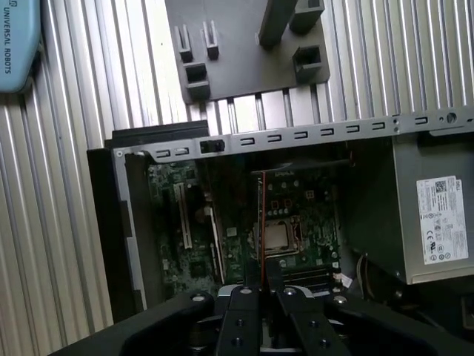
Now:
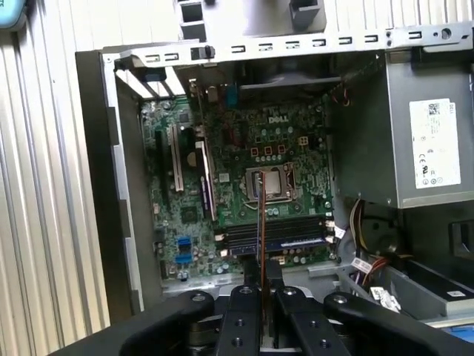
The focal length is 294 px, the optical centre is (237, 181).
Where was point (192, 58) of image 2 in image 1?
[202, 152]
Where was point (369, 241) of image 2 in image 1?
[375, 288]
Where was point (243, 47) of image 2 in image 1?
[252, 140]
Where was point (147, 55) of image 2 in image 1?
[158, 150]
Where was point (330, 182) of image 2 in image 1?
[336, 232]
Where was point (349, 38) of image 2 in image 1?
[357, 127]
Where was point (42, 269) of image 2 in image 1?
[54, 325]
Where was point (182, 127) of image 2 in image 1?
[189, 185]
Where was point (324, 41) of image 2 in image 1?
[332, 130]
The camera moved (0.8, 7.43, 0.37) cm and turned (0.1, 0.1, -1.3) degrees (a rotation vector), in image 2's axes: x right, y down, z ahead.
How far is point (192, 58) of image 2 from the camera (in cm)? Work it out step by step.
In image 1: (202, 152)
Lens distortion: small
With the camera's turn undone = (202, 152) rotated by (-0.1, -0.1, 1.3) degrees = (202, 152)
Disparity in y = 152 - 58 = 94 px
Pixels from centre = 152 - 181 = -29 px
Depth = (focal length · move down - pixels from centre · move ahead) / disparity = (294 · 7.43 - (-29) · 0.37) / 94 = (2184.42 - (-10.73)) / 94 = 2195.15 / 94 = 23.4 cm
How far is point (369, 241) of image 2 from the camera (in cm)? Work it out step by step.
In image 1: (375, 288)
Lens distortion: small
With the camera's turn undone = (375, 288) rotated by (-0.1, -0.1, 1.3) degrees = (372, 292)
Disparity in y = 292 - 241 = 51 px
Pixels from centre = 292 - 181 = 111 px
Depth = (focal length · move down - pixels from centre · move ahead) / disparity = (294 · 7.43 - 111 · 0.37) / 51 = (2184.42 - 41.07) / 51 = 2143.35 / 51 = 42.0 cm
